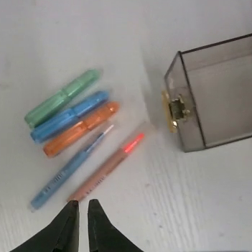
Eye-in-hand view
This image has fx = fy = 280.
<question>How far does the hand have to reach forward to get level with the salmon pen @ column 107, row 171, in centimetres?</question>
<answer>9.9</answer>
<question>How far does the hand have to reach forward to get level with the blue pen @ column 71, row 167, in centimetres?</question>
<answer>10.2</answer>
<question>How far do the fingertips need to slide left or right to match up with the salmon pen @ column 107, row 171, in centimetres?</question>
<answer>right 1.9</answer>
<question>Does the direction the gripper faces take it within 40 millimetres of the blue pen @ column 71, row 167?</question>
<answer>nope</answer>
